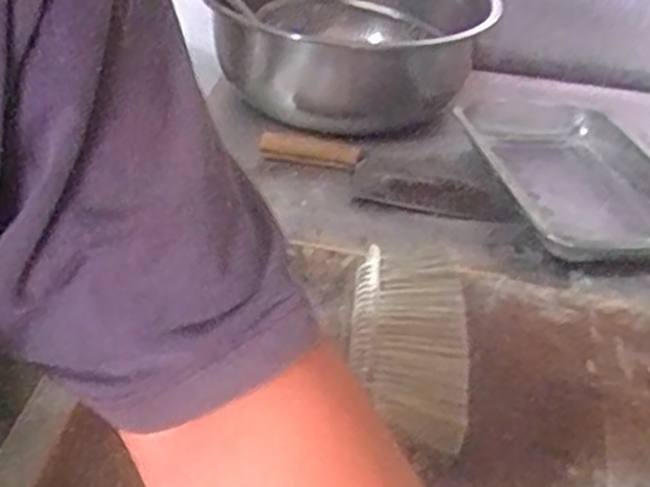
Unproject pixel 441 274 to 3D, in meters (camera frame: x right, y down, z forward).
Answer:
(0.095, 0.025, 0.688)

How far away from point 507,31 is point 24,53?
42.84 inches

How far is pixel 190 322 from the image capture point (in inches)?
11.59

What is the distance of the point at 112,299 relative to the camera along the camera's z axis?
0.282 metres

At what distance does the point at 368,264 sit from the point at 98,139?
1.488 ft

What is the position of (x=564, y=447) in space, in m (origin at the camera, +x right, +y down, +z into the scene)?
(0.168, 0.143, 0.594)

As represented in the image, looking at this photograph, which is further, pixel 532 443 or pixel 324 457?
pixel 532 443

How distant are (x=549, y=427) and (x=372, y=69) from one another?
49.9 centimetres

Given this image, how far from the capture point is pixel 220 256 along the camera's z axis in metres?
0.292

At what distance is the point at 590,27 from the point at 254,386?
1.069 meters

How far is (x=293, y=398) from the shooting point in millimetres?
301

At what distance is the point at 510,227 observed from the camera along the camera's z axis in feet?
2.832

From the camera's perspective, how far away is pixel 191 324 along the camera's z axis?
295mm

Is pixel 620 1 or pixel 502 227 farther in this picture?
pixel 620 1

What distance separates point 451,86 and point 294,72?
0.621ft

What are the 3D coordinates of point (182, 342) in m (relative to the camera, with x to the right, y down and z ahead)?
(-0.051, 0.035, 0.297)

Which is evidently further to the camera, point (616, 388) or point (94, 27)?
point (616, 388)

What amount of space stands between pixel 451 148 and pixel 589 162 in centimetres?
17.2

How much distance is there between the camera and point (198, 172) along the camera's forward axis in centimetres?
28.9

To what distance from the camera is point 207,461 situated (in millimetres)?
303

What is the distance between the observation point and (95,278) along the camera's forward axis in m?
0.277

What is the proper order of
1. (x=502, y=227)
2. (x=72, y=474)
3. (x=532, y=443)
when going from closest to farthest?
(x=72, y=474)
(x=532, y=443)
(x=502, y=227)

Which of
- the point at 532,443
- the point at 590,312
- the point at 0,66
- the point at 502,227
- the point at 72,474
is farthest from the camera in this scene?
the point at 502,227
